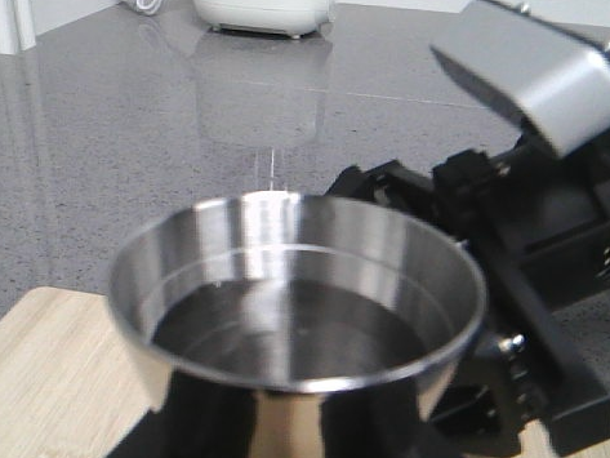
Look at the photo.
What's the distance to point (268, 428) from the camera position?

6.5 cm

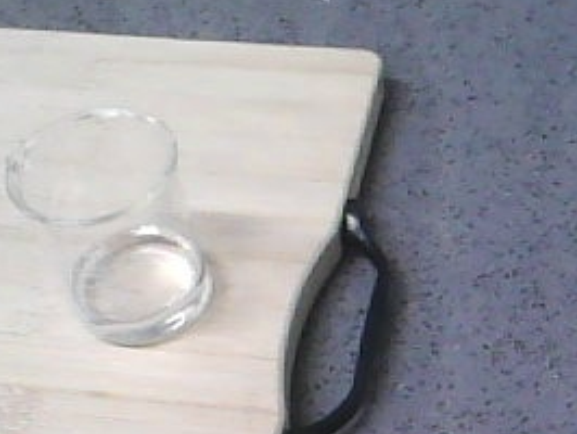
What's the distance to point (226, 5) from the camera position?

50.1 cm

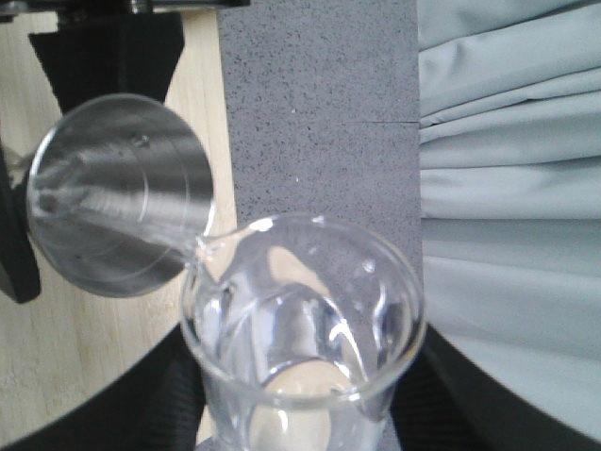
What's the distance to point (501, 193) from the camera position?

51.5 cm

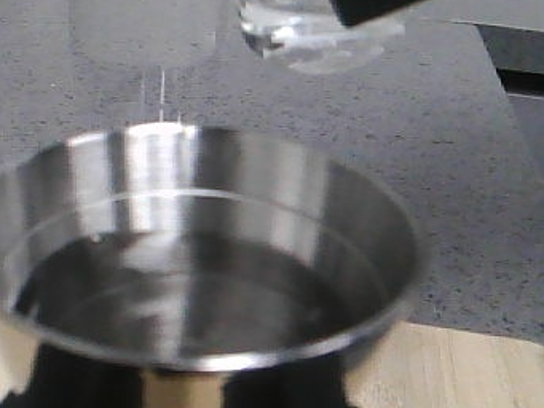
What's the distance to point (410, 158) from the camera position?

48.7 cm

